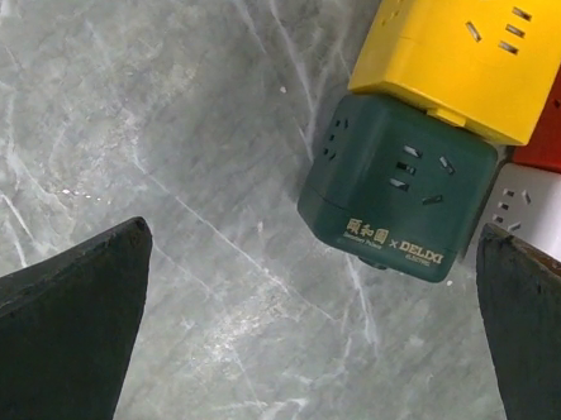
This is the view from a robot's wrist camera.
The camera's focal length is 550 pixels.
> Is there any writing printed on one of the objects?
Yes, there is.
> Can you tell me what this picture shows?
Several colourful cube-shaped power sockets sit together on a grey, marble-patterned surface, with two dark gripper fingers at the lower edges.
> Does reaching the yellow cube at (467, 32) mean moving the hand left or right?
right
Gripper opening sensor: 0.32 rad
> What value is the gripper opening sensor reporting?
0.32 rad
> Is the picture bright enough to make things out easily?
Yes, it is well lit.
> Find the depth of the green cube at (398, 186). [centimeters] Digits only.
19.5
